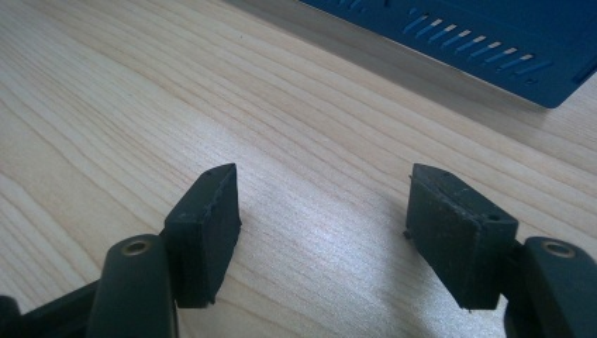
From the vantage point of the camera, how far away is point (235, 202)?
0.091 metres

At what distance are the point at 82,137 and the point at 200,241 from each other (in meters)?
0.101

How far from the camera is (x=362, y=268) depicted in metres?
0.104

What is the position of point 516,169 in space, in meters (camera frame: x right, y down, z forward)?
(0.087, 0.000, 0.121)

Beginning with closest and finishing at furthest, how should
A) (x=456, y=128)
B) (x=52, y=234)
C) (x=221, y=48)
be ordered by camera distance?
(x=52, y=234)
(x=456, y=128)
(x=221, y=48)

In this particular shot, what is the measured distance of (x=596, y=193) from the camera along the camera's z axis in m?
0.115

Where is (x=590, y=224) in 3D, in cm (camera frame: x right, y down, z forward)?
(10.5, 2.0, 11.0)

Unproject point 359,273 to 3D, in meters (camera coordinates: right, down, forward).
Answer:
(0.021, 0.035, 0.103)

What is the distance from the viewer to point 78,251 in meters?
0.107

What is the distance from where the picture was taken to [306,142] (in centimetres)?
12.9

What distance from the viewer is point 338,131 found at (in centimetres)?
13.1

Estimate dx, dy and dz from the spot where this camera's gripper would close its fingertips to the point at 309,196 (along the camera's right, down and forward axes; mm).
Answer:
(-5, 4, 5)

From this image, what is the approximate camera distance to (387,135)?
0.130 m

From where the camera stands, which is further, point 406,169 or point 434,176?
point 406,169

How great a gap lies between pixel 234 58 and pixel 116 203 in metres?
0.087

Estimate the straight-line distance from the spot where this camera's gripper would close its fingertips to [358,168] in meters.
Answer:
0.020

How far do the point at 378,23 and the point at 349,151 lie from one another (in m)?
0.074

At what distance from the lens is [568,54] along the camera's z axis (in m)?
0.116

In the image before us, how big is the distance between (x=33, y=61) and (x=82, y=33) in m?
0.027

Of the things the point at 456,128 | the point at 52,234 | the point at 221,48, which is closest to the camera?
the point at 52,234

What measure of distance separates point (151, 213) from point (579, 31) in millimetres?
169

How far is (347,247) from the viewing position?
10.7 cm

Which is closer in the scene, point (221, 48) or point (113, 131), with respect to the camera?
point (113, 131)

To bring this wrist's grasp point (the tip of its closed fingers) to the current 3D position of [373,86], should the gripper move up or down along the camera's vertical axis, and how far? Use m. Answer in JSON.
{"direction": "up", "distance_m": 0.045}

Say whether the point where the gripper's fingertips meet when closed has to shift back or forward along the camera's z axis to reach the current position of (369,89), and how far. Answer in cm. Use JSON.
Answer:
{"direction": "forward", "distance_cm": 3.0}

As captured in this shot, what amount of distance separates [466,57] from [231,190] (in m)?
0.124

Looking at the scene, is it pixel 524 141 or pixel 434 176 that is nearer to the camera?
pixel 434 176
